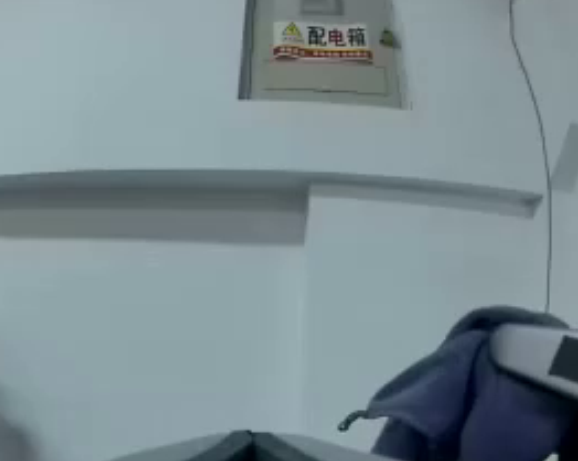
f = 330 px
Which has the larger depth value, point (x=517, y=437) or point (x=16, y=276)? Point (x=16, y=276) is further away.
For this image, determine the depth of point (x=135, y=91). It's about 803mm away.
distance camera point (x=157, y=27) Point (x=157, y=27) sits about 857mm away.
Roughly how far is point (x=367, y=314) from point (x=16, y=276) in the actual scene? I'd say 1041mm.
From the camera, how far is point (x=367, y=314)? Approximately 778mm.
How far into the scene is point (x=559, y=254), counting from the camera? Roughly 814mm from the viewpoint.
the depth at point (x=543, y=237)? Maybe 852mm.
